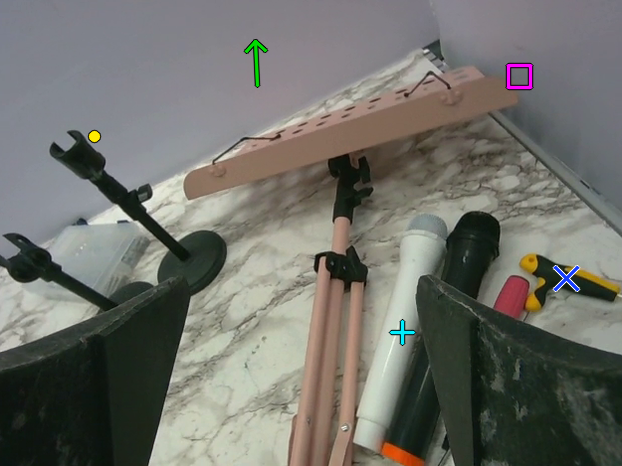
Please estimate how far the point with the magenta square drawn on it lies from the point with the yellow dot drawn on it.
My estimate is 69.6 cm.
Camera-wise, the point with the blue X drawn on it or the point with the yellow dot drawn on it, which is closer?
It's the point with the blue X drawn on it.
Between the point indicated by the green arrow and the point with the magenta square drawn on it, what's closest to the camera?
The nearer one is the point with the magenta square drawn on it.
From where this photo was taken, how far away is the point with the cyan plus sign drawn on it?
It's roughly 35.3 cm from the lens.
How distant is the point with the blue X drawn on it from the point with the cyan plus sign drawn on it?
Close to 15.2 cm.
